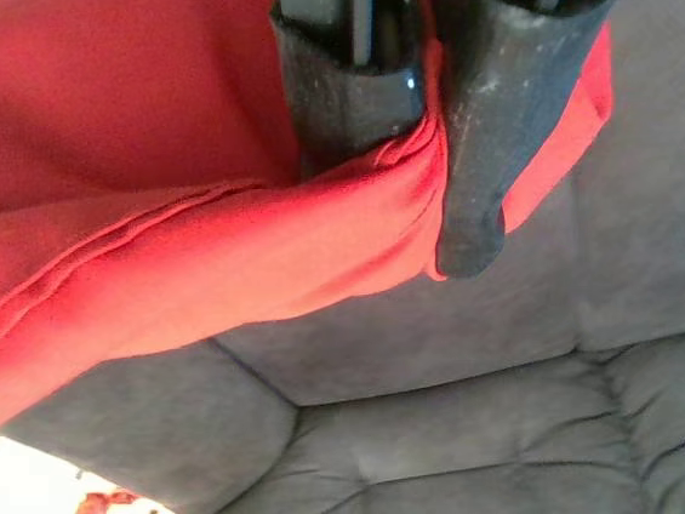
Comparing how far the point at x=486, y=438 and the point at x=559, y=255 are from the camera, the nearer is the point at x=559, y=255.
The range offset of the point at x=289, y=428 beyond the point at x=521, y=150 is 72.9 centimetres.
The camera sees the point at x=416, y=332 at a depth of 60.5 centimetres.
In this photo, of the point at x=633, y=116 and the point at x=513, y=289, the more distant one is the point at x=513, y=289.
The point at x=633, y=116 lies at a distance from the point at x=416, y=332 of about 33.9 centimetres.
